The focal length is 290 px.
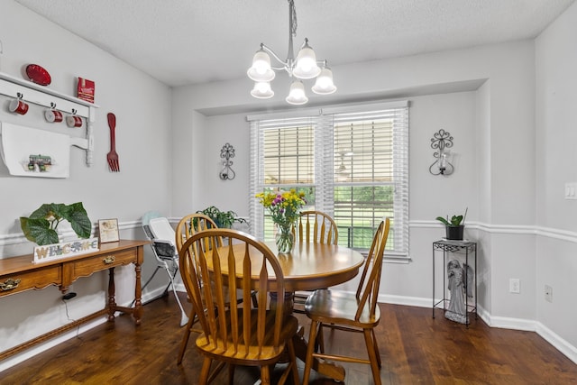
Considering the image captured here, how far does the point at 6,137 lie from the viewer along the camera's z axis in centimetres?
202

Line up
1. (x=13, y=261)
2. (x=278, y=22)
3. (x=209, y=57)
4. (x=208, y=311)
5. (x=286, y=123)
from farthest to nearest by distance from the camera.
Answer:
1. (x=286, y=123)
2. (x=209, y=57)
3. (x=278, y=22)
4. (x=13, y=261)
5. (x=208, y=311)

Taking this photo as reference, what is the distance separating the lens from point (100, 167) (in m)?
2.78

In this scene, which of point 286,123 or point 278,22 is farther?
point 286,123

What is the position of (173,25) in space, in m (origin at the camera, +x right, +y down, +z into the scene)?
(-0.95, -1.38, 2.43)

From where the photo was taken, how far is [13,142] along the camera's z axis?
2057 mm

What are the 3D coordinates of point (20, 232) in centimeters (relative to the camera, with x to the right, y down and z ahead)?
(-194, 29, 212)

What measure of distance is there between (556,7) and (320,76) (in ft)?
6.02

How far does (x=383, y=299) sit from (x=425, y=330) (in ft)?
2.22

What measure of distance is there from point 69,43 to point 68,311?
2.25m

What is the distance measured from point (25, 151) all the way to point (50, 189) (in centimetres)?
34

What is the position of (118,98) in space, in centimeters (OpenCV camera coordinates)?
(-172, -95, 298)

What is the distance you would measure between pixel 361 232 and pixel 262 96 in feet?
6.15

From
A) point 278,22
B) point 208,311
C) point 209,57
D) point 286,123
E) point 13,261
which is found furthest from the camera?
point 286,123

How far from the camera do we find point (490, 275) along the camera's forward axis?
265cm

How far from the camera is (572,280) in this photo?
2.09 m

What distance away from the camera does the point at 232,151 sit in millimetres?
3748

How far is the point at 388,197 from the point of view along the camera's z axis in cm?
321

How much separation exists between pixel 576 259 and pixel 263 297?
7.41 ft

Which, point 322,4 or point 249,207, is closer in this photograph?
point 322,4

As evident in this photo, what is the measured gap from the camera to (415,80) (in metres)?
2.89

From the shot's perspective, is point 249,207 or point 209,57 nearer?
point 209,57

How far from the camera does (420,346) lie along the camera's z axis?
7.27 ft
